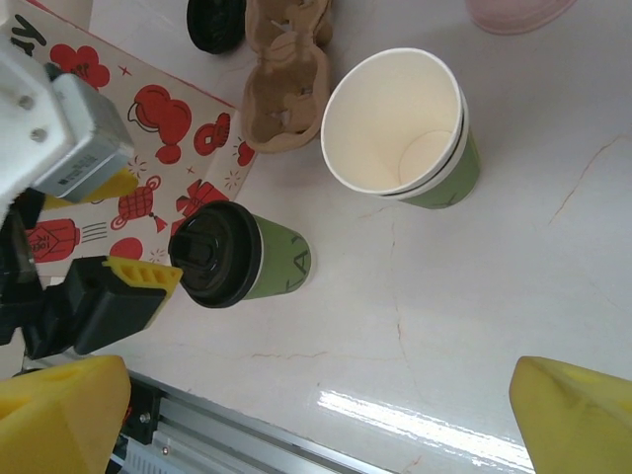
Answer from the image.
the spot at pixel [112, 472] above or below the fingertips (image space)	Below
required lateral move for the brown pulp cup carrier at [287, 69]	Left
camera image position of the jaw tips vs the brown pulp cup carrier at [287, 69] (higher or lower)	Lower
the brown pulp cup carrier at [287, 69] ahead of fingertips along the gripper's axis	36.1 centimetres
